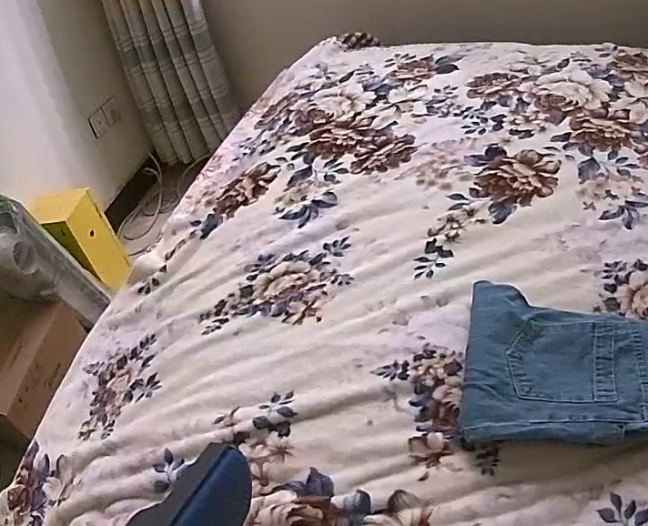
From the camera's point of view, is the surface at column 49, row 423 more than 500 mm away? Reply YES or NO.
YES
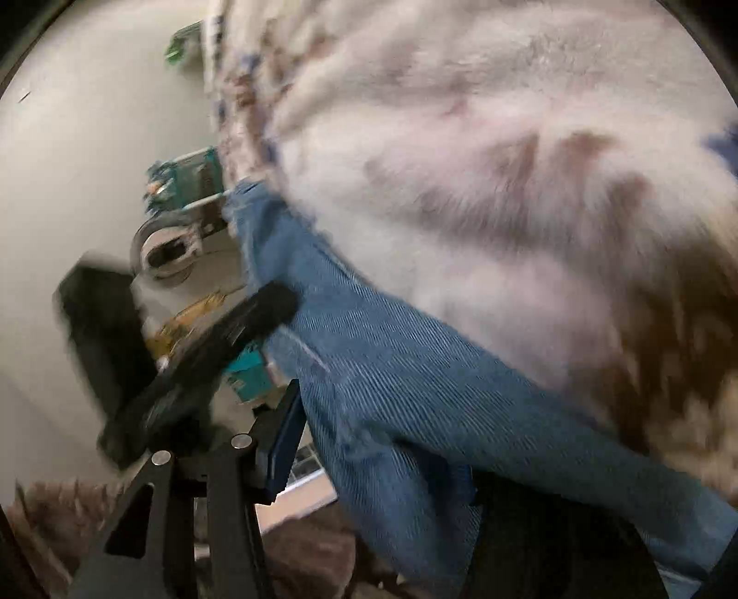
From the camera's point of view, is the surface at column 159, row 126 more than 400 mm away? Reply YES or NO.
YES
